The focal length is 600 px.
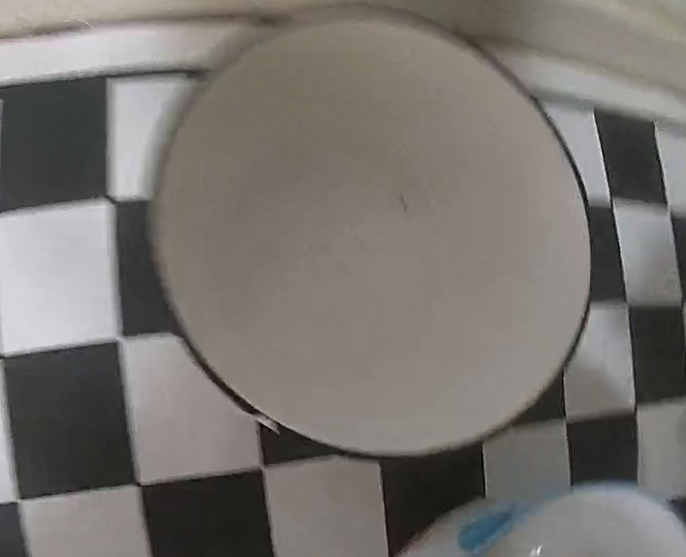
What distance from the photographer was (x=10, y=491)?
14.1 cm

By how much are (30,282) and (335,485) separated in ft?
0.356

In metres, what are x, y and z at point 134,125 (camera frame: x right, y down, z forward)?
(-0.062, -0.049, 0.169)

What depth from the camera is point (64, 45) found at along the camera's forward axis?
166 millimetres

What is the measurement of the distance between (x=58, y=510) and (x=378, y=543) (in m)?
0.098

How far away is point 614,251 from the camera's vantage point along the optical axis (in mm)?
219

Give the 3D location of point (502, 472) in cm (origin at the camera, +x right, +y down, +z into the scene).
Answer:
(5.4, 6.4, 18.8)

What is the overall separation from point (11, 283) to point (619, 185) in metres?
0.222

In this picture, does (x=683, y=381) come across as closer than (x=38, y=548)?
No

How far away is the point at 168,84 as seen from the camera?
17.4 cm

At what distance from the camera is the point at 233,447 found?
163 mm

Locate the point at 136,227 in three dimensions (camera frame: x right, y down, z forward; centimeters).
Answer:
(-5.9, -1.7, 16.5)

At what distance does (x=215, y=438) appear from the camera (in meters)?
0.162

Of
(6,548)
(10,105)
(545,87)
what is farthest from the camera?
(545,87)

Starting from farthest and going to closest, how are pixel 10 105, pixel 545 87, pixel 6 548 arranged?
pixel 545 87, pixel 10 105, pixel 6 548

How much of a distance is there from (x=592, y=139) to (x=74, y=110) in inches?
7.43

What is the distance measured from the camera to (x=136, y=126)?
170 millimetres

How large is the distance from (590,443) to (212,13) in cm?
20.2

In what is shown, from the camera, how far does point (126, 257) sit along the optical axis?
162 mm

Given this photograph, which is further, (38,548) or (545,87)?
(545,87)

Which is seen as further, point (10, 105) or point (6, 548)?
point (10, 105)

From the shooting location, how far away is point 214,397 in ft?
0.537
